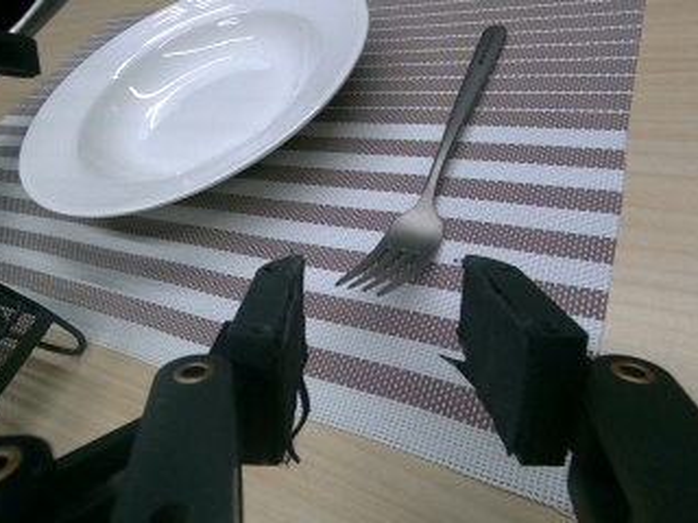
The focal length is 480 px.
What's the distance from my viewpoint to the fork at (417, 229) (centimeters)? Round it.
19
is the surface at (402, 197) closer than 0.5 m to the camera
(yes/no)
yes
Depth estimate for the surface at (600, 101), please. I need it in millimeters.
210
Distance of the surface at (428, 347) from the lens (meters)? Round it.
0.17
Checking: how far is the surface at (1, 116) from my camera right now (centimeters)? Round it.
39
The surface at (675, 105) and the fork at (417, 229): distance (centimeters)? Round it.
12
